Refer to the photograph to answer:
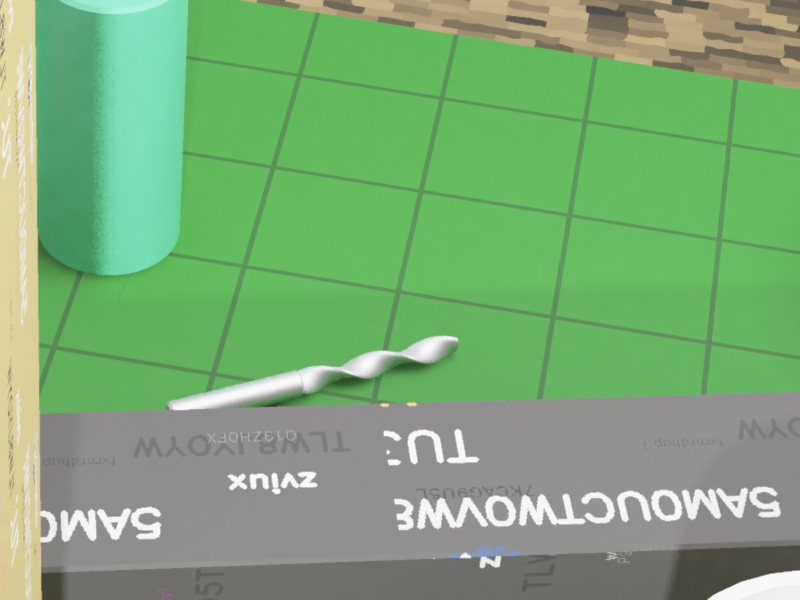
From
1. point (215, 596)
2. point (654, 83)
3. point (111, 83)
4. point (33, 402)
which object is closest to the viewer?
point (33, 402)

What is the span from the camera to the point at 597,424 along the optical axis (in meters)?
0.579

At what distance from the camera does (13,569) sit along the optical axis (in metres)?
0.422

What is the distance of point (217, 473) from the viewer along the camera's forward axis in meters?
0.560

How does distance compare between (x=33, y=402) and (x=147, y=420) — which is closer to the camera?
(x=33, y=402)

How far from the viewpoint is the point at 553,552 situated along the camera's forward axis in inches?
21.76

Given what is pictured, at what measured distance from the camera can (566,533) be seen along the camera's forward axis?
55.6cm

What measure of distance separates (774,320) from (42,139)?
0.179 metres

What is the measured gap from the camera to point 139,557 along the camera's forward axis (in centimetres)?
54.2

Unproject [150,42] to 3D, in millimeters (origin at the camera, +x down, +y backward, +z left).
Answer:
(-57, -608, 55)

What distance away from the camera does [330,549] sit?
0.548m

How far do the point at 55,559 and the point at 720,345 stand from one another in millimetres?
187

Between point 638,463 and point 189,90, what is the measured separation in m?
0.190

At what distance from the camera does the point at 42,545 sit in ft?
1.779

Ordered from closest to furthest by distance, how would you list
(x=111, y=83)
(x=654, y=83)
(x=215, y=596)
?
(x=215, y=596)
(x=111, y=83)
(x=654, y=83)

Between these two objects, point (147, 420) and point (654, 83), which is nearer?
point (147, 420)

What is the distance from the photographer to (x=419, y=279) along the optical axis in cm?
66.2

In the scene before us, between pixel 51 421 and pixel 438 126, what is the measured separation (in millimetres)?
174

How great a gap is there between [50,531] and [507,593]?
9.3cm

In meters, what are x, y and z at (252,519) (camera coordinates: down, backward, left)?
(0.044, -0.552, 0.029)

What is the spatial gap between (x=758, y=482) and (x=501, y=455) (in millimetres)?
53

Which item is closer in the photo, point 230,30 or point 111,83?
point 111,83

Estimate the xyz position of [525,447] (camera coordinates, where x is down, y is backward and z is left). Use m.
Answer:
(0.031, -0.572, -0.026)
